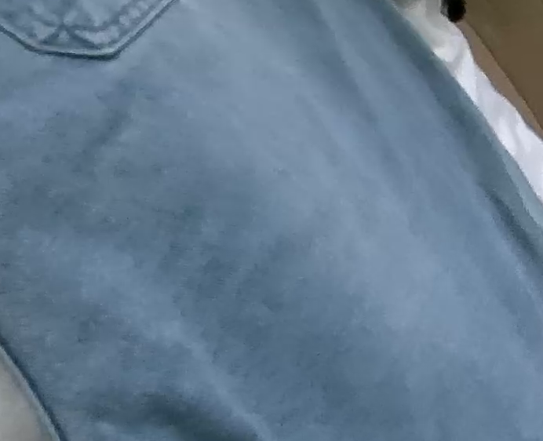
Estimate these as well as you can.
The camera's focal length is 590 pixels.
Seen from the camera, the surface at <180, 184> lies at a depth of nineteen centimetres.
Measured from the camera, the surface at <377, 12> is thirty centimetres away.
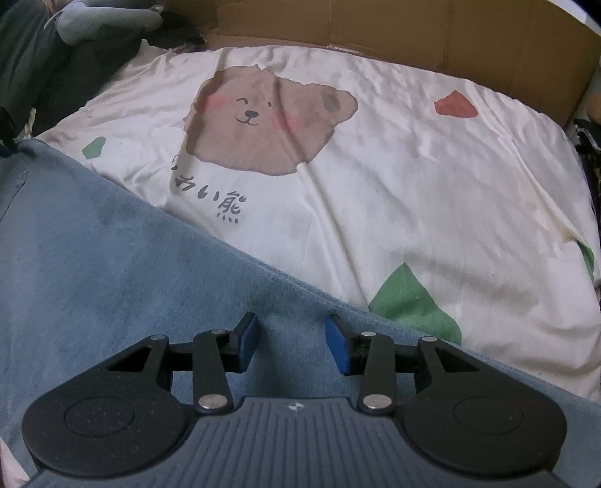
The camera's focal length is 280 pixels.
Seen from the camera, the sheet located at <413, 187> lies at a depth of twenty-one centimetres.
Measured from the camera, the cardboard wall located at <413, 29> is thirty centimetres away.
